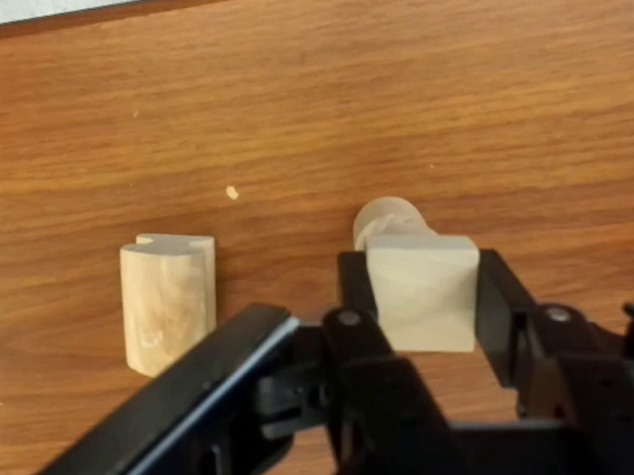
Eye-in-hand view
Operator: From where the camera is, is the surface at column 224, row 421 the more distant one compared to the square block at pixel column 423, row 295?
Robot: no
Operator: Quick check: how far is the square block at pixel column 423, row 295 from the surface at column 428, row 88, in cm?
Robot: approx. 10 centimetres
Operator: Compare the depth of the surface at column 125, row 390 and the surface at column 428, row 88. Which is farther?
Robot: the surface at column 125, row 390
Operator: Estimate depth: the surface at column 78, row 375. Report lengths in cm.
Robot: approx. 26 centimetres
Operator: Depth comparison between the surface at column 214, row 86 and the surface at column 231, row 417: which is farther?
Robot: the surface at column 214, row 86
